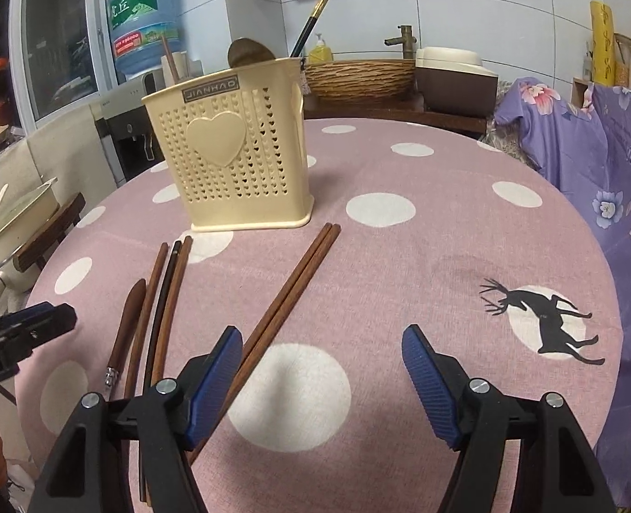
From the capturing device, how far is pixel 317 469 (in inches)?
4.31

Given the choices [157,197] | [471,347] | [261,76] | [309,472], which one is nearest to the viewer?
[309,472]

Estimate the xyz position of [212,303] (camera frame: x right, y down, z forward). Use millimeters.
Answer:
(-79, 36, 207)

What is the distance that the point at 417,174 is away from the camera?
34.1 centimetres

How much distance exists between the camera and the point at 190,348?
0.174m

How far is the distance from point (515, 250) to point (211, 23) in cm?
110.9

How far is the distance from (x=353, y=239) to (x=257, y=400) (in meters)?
0.156

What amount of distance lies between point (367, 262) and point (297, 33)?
1263mm

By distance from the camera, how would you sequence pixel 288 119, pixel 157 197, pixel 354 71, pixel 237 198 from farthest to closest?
1. pixel 354 71
2. pixel 157 197
3. pixel 237 198
4. pixel 288 119

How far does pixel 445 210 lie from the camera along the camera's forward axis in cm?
26.9

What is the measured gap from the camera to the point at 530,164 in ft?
1.822

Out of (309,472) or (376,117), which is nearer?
(309,472)

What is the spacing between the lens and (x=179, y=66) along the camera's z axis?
64.9 centimetres

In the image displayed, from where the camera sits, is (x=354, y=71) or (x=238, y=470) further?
(x=354, y=71)

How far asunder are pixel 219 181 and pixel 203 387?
213mm

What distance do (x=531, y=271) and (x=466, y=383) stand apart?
178mm

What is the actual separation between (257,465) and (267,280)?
0.452ft

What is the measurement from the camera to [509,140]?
0.583 meters

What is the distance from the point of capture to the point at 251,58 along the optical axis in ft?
0.559

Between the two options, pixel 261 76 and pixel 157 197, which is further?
pixel 157 197

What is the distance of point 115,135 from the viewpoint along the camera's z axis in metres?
0.818

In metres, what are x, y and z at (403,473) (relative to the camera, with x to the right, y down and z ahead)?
(0.041, 0.104, 0.101)

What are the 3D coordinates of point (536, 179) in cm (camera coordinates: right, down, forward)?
(32.4, -11.3, 31.2)
